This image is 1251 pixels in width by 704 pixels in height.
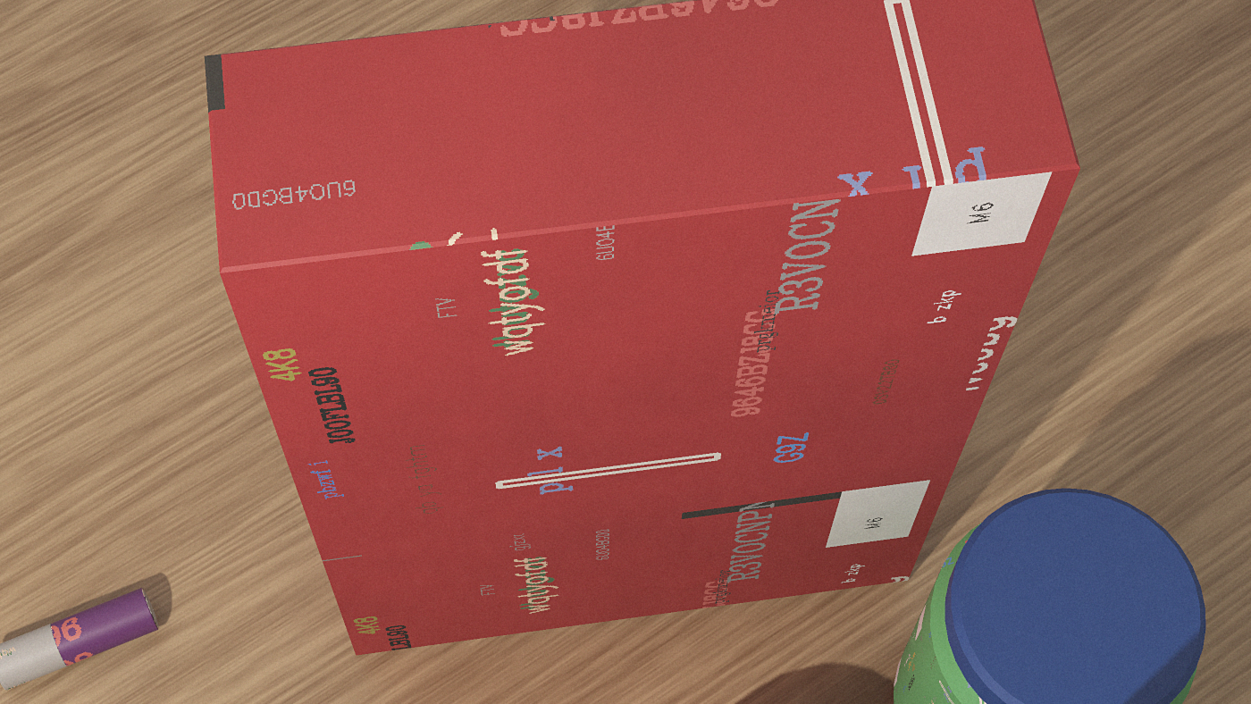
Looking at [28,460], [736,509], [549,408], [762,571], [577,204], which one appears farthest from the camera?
[28,460]

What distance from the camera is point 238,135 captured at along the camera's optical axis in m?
0.430

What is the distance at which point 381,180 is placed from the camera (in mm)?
426

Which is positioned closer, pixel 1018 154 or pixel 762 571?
pixel 1018 154

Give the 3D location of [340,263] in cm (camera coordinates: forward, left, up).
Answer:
(42.1, 5.8, 1.8)

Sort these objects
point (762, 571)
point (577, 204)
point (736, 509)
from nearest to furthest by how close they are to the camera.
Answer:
point (577, 204) < point (736, 509) < point (762, 571)

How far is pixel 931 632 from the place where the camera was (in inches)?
22.58

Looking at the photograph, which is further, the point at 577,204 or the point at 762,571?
the point at 762,571

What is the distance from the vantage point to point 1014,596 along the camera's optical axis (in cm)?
55.7

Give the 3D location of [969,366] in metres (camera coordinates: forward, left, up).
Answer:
(0.517, -0.086, -0.004)

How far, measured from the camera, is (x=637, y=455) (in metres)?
0.538

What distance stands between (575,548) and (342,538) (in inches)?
2.80

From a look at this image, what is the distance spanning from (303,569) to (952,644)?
0.720 feet

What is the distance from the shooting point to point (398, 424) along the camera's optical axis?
0.498 meters

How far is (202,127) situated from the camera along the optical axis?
73.8 centimetres

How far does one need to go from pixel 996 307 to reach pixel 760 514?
0.421 ft

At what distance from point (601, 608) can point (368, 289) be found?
0.785 feet

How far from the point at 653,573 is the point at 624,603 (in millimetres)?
27

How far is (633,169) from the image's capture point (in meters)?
0.428

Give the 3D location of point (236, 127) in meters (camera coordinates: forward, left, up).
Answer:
(0.431, 0.081, 0.047)

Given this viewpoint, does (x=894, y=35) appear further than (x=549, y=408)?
No

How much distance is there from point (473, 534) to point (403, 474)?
52 millimetres

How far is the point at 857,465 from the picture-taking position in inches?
22.37
